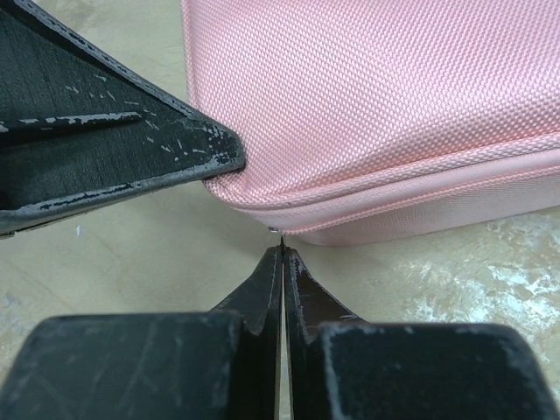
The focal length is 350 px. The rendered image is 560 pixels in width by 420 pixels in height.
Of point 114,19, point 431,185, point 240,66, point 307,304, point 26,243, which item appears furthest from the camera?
point 114,19

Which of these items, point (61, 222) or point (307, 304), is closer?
point (307, 304)

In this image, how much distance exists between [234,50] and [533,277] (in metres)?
0.173

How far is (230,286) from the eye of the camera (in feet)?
0.666

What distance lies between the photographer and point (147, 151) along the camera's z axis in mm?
106

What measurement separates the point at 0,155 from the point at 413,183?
0.115 meters

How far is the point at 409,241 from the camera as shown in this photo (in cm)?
18.5

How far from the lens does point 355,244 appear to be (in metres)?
0.185

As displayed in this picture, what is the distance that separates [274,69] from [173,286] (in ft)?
0.479

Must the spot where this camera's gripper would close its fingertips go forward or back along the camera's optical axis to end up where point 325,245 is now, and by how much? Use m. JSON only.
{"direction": "forward", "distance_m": 0.040}

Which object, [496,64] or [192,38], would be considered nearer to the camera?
[496,64]

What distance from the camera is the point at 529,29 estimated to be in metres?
0.100

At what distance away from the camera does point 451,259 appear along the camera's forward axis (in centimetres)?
17.8

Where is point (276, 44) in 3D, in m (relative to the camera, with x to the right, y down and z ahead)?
(-0.004, -0.062, 0.124)

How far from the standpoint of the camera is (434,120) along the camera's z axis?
0.099 meters

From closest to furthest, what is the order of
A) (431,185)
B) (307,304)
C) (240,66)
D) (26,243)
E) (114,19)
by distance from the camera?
(307,304)
(431,185)
(240,66)
(26,243)
(114,19)

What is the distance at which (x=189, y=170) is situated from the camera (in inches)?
4.39

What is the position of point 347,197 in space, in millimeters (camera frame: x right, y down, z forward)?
(19, -6, 110)

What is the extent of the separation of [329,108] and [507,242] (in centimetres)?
12.6

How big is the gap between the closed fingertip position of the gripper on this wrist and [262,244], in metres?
0.057

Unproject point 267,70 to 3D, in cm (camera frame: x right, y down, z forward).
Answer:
(-0.7, -5.2, 12.3)

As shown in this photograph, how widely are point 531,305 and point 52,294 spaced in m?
0.285

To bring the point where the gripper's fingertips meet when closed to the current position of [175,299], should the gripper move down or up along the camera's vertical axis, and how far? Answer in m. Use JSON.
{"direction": "down", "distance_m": 0.033}

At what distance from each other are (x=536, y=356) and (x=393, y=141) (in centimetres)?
13.4

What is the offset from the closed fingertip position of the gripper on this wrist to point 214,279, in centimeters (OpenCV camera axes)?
(-4.2, 2.1, 5.7)

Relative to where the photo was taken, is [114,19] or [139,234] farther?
[114,19]

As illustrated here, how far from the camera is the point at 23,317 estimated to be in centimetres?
23.2
